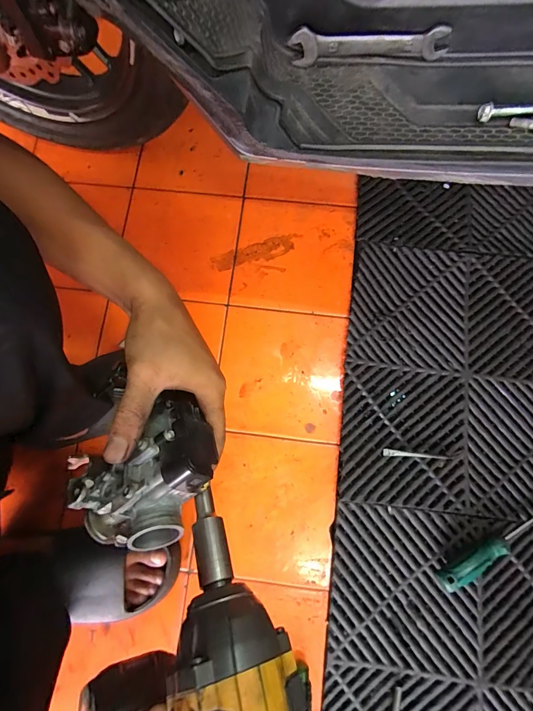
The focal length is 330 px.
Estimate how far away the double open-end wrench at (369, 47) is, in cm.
27.1
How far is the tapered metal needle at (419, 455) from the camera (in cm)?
48.7
